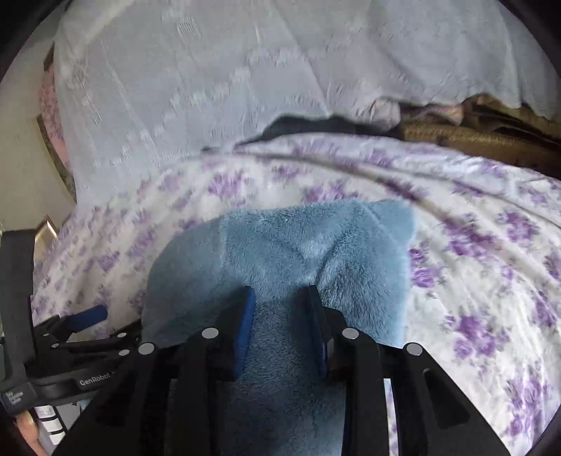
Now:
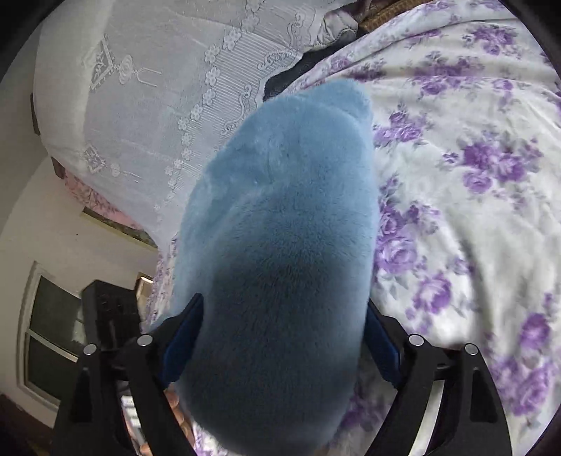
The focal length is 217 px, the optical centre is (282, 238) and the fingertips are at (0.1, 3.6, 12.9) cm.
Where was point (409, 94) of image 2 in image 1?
[437, 240]
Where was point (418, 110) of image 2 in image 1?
[437, 260]
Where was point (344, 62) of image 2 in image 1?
[387, 162]
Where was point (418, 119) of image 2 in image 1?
[435, 268]
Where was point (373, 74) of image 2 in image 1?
[407, 194]
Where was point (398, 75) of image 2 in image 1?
[431, 213]
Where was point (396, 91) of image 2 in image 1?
[427, 230]
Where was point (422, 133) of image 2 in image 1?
[434, 284]
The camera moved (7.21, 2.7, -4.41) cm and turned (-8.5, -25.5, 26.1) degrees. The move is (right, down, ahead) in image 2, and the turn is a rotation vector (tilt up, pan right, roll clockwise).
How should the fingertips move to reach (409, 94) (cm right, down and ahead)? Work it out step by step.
Match in image 1: (437, 240)
Lens distortion: noticeable, but triangulation still works here
Without the rotation = (437, 240) rotated by (8.5, 25.5, -26.1) degrees = (644, 47)
Parallax in x = 644 - 409 = 235 px
Pixels from centre = 644 - 282 = 362 px
Depth = (focal length * move right - pixels from centre * move ahead) / parallax = (217 * 7.21 - 362 * (-4.41)) / 235 = (1564.57 - (-1596.42)) / 235 = 3160.99 / 235 = 13.5 cm
Right of the camera ~ 11.2 cm
Down from the camera ~ -12.8 cm
From the fingertips = (right, down, depth) - fingertips = (11.2, -12.8, 13.5) - (0.1, 3.6, 12.9) = (11.1, -16.4, 0.6) cm
Is that point where the fingertips would close? no
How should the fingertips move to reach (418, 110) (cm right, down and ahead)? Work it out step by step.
Match in image 1: (437, 260)
Lens distortion: too large to triangulate
Depth ~ 12.0 cm
Right of the camera ~ 10.4 cm
Down from the camera ~ -9.8 cm
From the fingertips = (right, down, depth) - fingertips = (10.4, -9.8, 12.0) - (0.1, 3.6, 12.9) = (10.3, -13.4, -0.9) cm
Is that point where the fingertips would close? no
